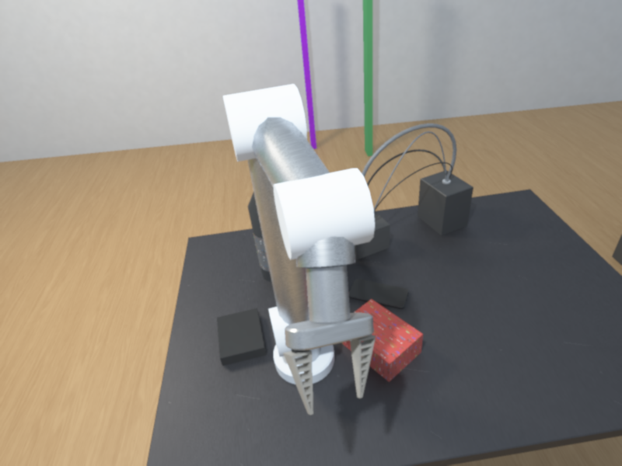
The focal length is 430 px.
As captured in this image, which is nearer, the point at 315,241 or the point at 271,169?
the point at 315,241

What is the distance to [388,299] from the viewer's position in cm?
109.7

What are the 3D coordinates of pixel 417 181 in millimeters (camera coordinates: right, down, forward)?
(700, -341, 2809)

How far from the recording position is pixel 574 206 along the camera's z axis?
95.91 inches

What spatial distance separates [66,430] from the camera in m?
1.599

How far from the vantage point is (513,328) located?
3.277 feet

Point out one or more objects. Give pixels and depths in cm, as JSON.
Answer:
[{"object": "box", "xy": [240, 337], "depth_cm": 101.2}]

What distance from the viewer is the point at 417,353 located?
0.959 metres

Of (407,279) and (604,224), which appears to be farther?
(604,224)

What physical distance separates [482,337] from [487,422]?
212mm

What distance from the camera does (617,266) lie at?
2033 millimetres

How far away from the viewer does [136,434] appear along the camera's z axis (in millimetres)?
1562

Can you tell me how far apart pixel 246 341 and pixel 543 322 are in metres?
0.702

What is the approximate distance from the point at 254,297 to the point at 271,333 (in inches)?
5.58

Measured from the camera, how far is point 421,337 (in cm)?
93.4

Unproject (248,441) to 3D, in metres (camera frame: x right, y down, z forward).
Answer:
(-0.123, 0.411, 0.838)

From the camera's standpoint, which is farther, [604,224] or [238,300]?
[604,224]

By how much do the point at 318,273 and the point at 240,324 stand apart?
550mm
